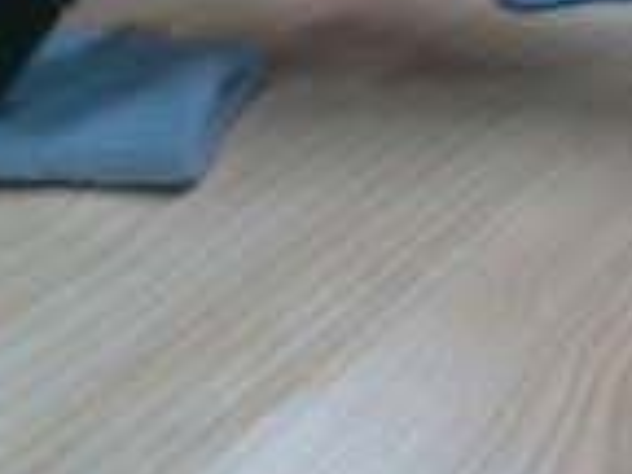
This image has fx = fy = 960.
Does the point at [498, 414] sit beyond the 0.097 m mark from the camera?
Yes
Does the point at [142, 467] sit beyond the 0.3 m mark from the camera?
No
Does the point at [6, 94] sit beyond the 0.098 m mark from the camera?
Yes
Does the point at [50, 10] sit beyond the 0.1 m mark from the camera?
Yes
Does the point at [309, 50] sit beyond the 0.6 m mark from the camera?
No
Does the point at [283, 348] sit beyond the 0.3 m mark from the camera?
No
